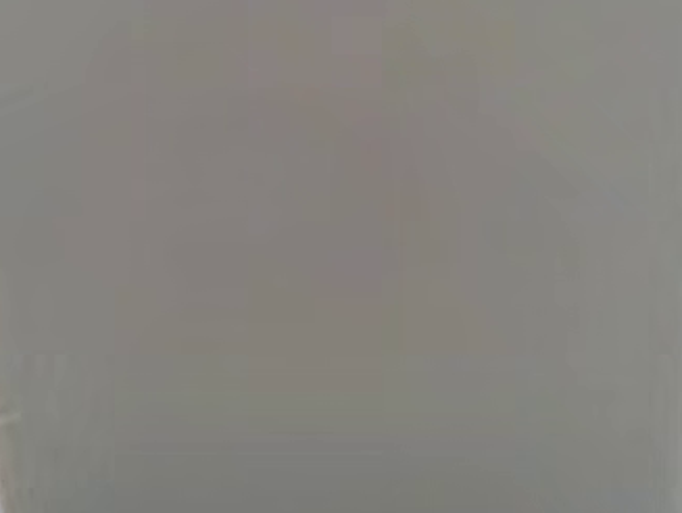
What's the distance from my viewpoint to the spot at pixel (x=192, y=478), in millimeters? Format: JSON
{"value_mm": 58}

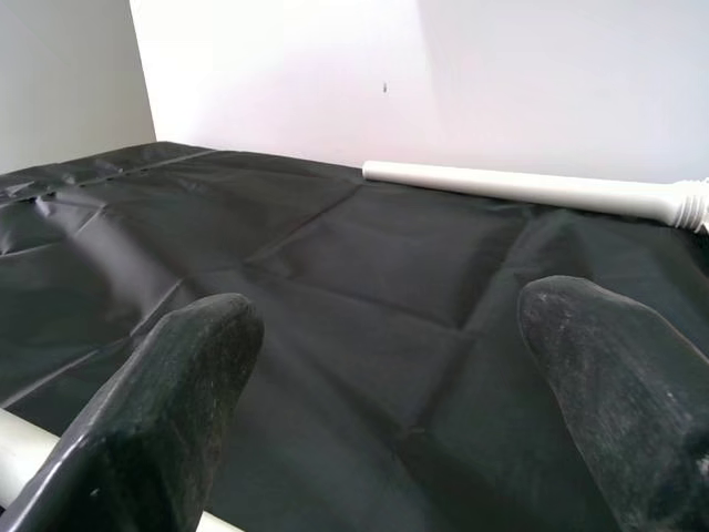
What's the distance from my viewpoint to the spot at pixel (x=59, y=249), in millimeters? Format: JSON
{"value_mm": 379}

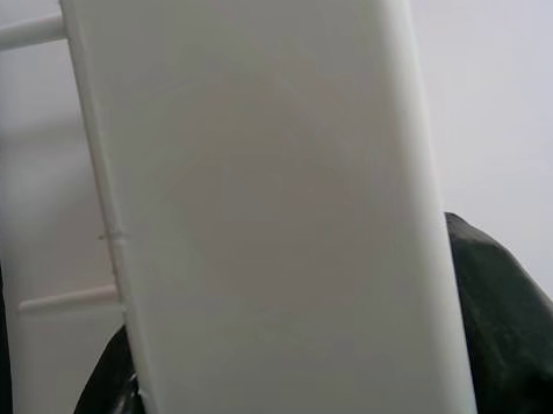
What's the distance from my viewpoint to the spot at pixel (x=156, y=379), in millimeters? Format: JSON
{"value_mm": 63}

